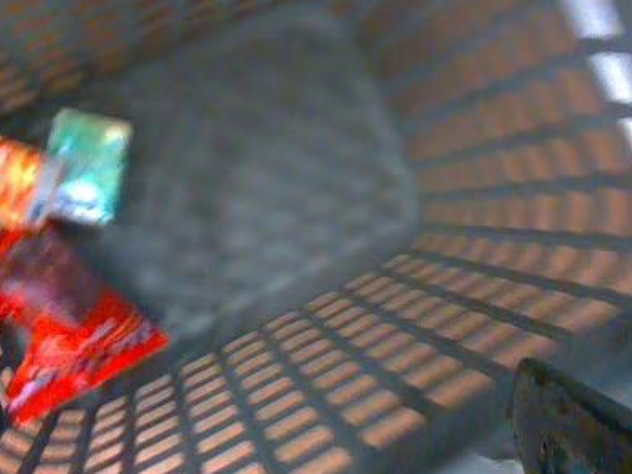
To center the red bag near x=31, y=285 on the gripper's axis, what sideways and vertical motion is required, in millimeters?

Left 152 millimeters and down 125 millimeters

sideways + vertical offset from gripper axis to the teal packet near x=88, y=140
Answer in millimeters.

Left 125 millimeters and down 50 millimeters

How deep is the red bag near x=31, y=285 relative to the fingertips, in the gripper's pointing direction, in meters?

0.215 meters

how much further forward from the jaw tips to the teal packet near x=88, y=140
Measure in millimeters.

291 millimeters

